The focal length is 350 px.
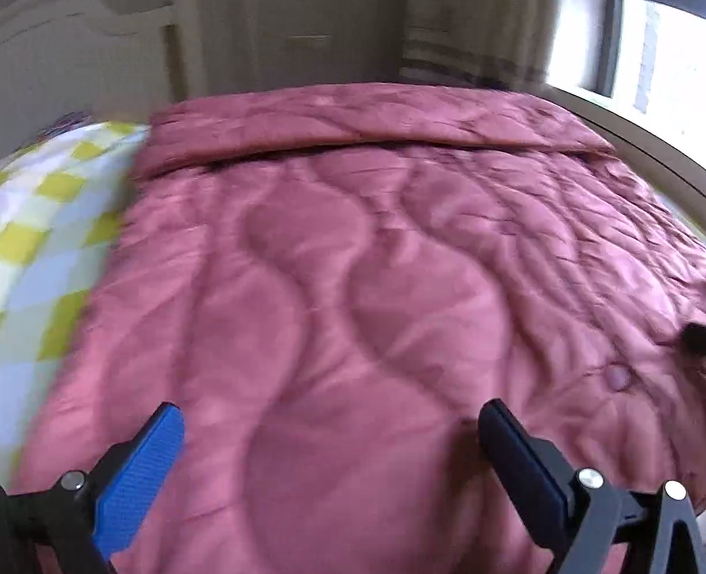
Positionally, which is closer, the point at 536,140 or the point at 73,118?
the point at 536,140

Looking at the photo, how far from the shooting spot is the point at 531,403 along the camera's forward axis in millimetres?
113

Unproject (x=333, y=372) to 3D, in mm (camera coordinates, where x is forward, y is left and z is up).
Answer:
(123, 7, -30)

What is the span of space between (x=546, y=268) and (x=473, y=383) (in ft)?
0.289

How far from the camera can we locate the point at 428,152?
0.260 meters

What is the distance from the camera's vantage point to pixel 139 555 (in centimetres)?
6.9

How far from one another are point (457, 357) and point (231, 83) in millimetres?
1258

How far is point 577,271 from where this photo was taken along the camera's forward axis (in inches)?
6.61

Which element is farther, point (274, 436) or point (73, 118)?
point (73, 118)

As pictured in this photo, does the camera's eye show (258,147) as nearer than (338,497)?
No

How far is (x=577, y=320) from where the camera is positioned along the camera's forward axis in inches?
5.55

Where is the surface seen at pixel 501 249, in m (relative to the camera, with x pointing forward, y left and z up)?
(0.177, -0.079, 0.021)

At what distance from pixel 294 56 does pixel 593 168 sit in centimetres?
111.4

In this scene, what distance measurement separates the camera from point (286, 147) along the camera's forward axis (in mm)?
249

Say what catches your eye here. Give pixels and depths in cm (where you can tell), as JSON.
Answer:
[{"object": "pale headboard", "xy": [45, 42]}, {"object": "pink quilted comforter", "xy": [361, 330], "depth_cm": 13.8}]

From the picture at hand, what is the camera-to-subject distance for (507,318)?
14.3cm

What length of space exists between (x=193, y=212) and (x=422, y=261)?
14.1 cm

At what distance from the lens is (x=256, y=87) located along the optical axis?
3.542 feet
